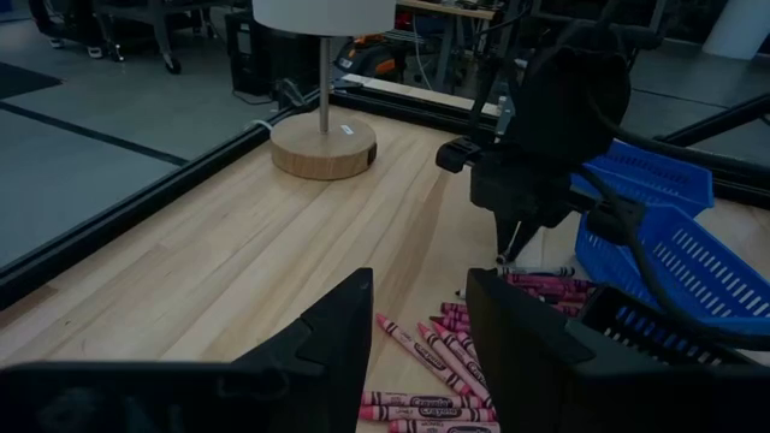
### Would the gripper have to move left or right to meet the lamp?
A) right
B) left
B

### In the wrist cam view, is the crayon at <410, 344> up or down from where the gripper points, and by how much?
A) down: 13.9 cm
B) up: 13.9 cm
A

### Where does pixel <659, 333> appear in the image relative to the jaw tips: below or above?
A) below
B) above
A

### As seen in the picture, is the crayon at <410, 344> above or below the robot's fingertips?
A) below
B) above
A

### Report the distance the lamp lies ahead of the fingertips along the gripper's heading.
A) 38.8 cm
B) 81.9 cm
A

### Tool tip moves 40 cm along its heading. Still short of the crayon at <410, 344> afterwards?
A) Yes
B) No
B

